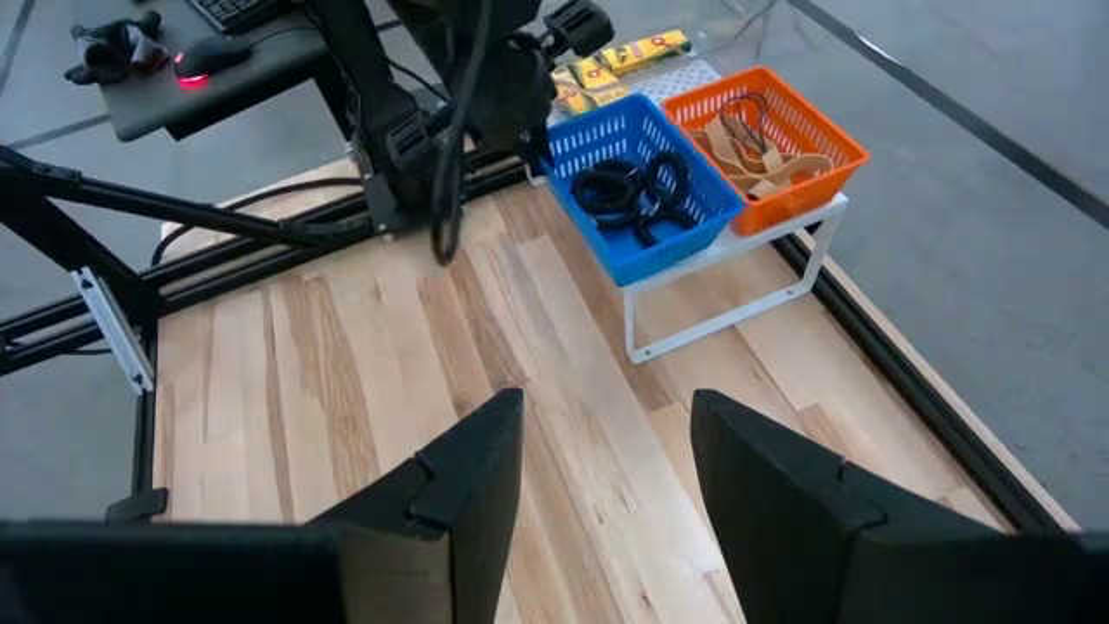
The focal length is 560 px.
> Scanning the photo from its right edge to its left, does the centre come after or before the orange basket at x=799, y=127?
after
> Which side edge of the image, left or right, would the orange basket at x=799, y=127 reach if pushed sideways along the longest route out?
left
